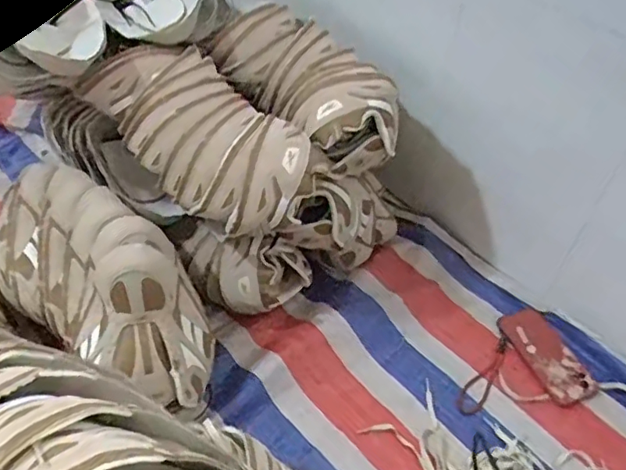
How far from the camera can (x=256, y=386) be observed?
780 millimetres

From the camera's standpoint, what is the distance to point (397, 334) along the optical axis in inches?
33.96

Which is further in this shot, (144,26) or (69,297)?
(144,26)

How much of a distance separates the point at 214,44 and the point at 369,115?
11.32 inches

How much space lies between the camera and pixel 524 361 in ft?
2.743

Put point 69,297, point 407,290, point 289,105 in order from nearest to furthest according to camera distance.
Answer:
point 69,297
point 289,105
point 407,290

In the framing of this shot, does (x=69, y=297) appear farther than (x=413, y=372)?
No

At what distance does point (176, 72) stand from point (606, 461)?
78.0 centimetres

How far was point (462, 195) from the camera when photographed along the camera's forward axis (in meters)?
1.035

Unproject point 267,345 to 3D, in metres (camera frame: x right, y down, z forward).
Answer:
(-0.067, 0.163, 0.823)

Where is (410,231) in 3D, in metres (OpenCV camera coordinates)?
(0.173, -0.006, 0.983)

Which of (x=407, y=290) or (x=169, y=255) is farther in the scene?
(x=407, y=290)

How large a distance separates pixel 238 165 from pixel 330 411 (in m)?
0.364

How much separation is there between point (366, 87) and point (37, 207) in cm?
48.0

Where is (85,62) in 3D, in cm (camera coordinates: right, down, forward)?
(-28.8, -21.9, 70.5)

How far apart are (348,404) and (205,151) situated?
40.0 centimetres

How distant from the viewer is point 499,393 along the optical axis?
797 millimetres

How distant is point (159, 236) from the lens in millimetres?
744

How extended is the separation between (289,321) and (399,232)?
0.269 meters

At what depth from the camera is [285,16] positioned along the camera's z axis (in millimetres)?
851

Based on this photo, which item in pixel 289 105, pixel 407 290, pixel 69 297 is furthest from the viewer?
pixel 407 290

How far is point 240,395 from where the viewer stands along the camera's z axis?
2.559 feet

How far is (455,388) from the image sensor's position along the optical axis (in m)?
0.809
